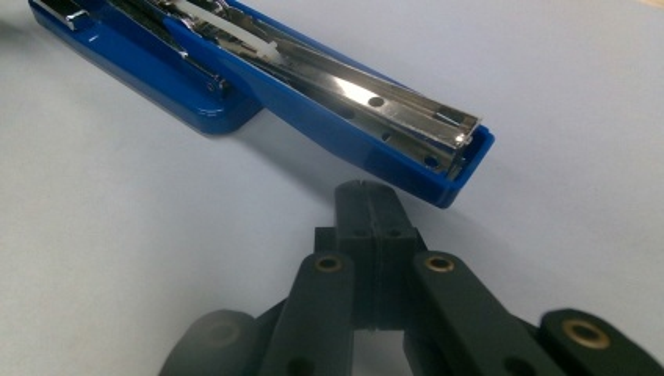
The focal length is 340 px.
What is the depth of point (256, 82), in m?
0.109
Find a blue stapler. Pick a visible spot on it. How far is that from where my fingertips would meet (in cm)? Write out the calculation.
Where the fingertips would meet: at (358, 207), depth ≈ 11.2 cm
Blue stapler: at (205, 55), depth ≈ 11.7 cm
Ahead = object depth - fingertip depth = 11.7 - 11.2 = 0.5 cm
Right of the fingertips ≈ -5.2 cm
Down from the fingertips ≈ -5.2 cm
Straight-line distance = √(ahead² + right² + down²) = √(0.5² + (-5.2)² + (-5.2)²) = 7.4 cm
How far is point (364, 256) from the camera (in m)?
0.074
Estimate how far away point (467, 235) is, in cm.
11.4
